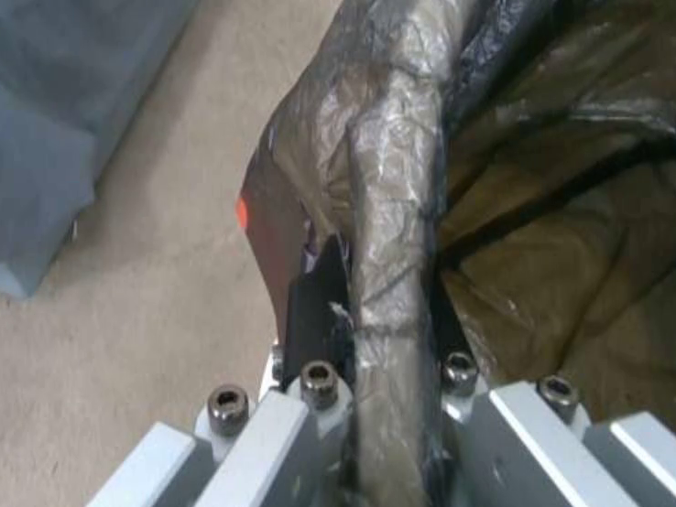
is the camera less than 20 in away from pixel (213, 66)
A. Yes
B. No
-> B. No
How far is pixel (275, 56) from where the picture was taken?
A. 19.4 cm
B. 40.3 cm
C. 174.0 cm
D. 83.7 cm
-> D. 83.7 cm
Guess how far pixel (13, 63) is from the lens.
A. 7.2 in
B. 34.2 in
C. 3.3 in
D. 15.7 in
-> D. 15.7 in
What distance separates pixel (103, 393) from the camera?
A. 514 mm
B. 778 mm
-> A. 514 mm
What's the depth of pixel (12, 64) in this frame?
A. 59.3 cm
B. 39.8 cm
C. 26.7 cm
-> B. 39.8 cm
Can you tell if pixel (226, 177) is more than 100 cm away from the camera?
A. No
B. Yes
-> A. No
